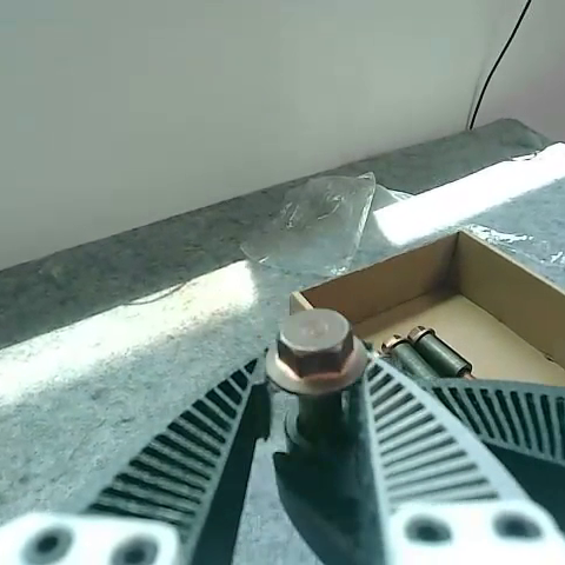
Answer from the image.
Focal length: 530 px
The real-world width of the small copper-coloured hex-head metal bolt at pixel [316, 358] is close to 2.1 cm.
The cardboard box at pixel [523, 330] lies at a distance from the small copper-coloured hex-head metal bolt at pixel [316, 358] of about 30.6 cm.
